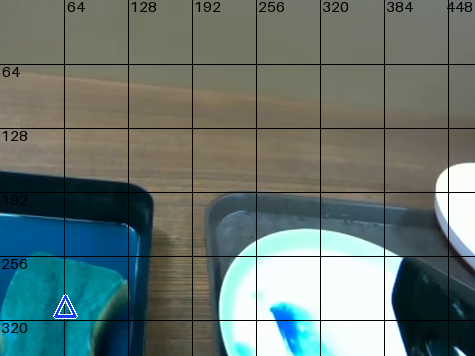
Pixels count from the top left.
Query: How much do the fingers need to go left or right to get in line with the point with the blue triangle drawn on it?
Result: left by 74 millimetres
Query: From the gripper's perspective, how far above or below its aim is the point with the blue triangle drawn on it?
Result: down by 126 millimetres
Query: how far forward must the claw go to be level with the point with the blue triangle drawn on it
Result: approximately 103 millimetres
